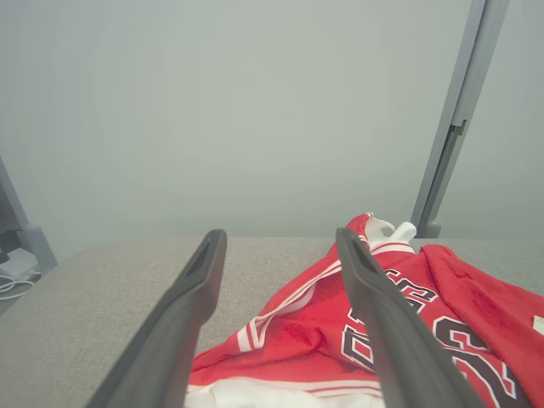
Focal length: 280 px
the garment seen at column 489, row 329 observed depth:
9.1 inches
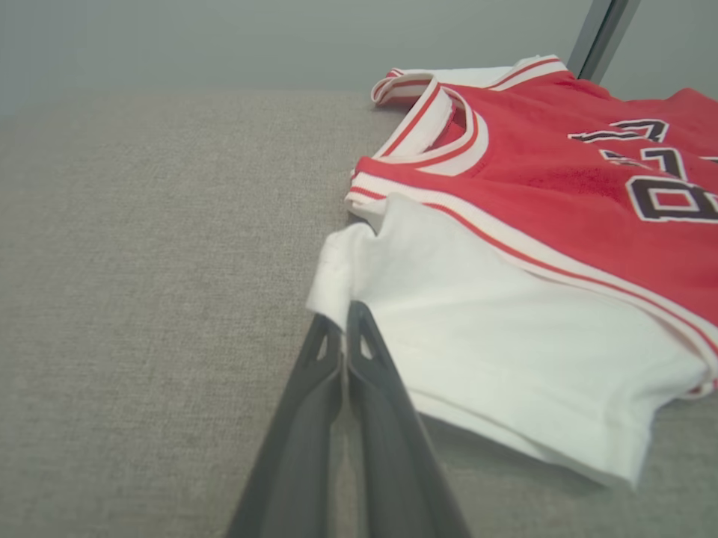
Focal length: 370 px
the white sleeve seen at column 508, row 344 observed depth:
5.3 inches
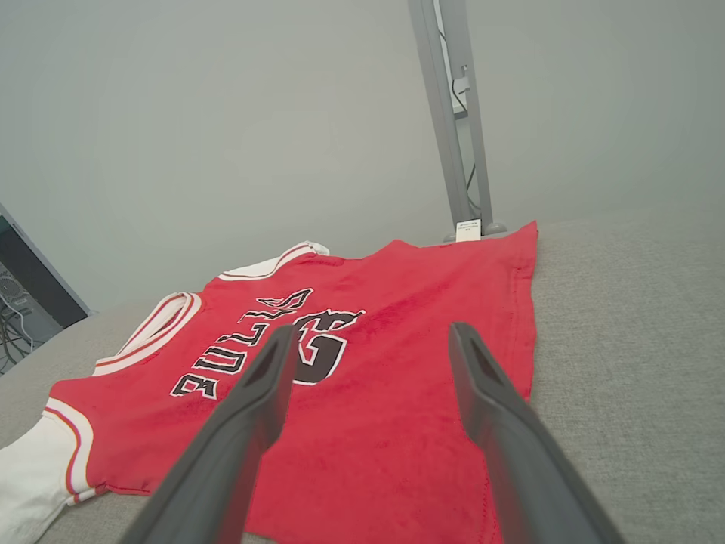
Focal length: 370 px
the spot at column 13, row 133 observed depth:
28.9 inches
